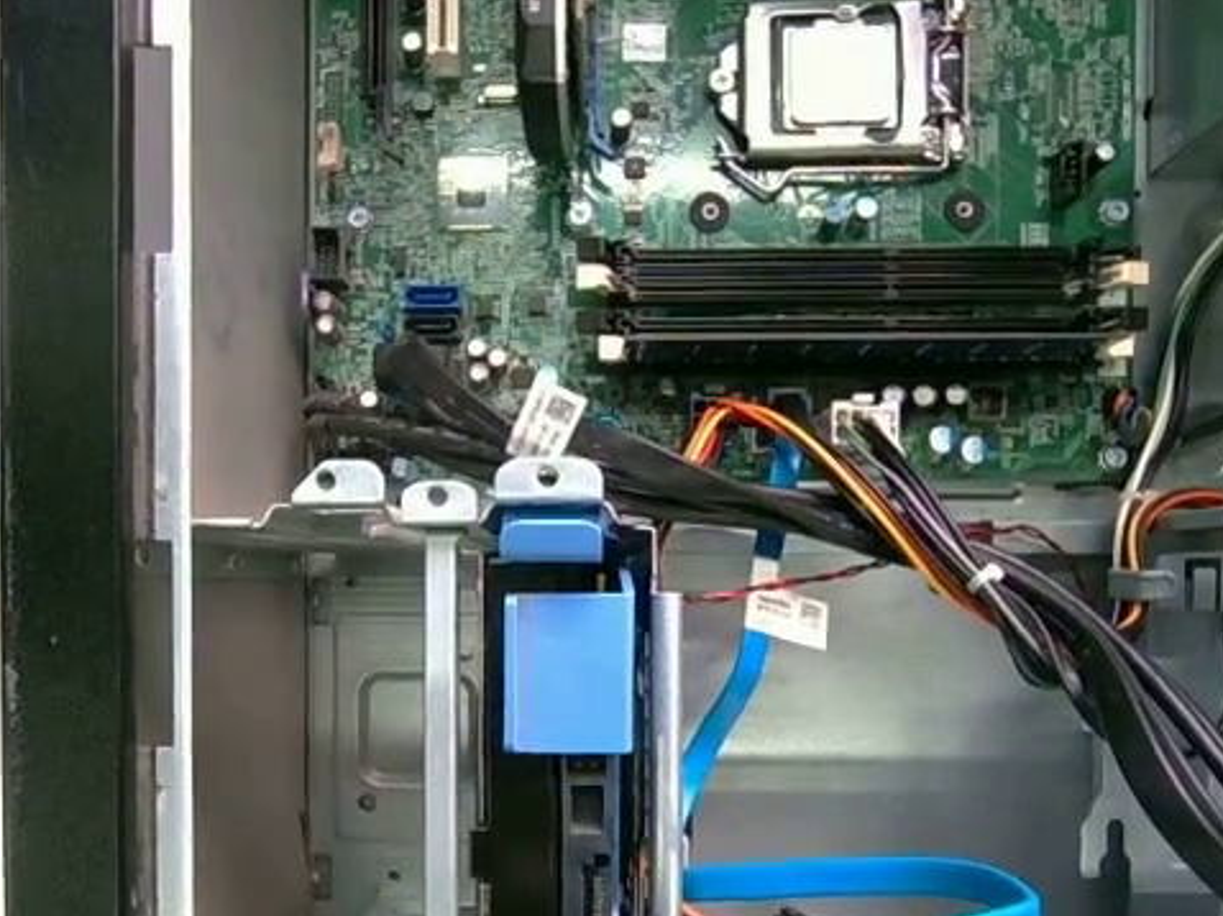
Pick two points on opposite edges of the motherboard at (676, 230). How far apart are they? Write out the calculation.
True span ~ 24.1 cm
Edge pixels: (313, 230), (1134, 230)
Span in the image = 1134 - 313 = 821 px
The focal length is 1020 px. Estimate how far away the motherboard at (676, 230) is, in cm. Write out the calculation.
Depth = focal length * true span / span in the image = 1020 * 24.1 / 821 = 29.9 cm
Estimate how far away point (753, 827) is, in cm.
31.9
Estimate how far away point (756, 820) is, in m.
0.319
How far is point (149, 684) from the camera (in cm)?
15.4
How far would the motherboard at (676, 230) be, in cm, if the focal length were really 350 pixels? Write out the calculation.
Depth = focal length * true span / span in the image = 350 * 24.1 / 821 = 10.3 cm
